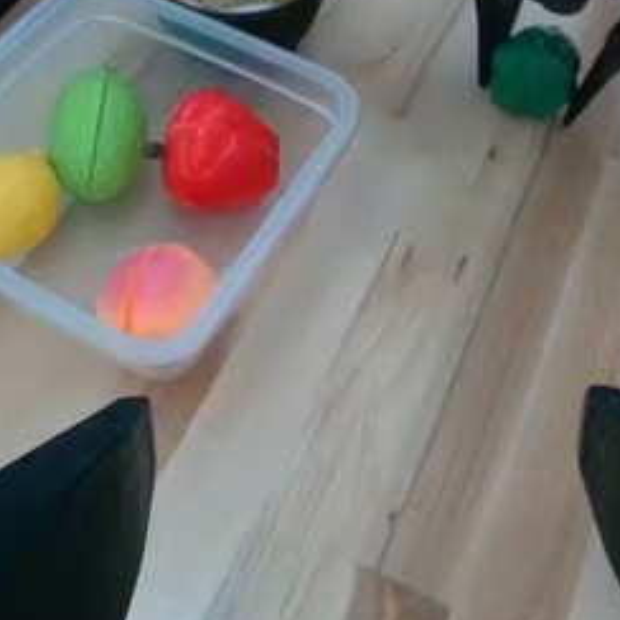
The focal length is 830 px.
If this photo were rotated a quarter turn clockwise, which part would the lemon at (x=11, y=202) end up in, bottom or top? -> top
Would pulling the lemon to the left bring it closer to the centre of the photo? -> no
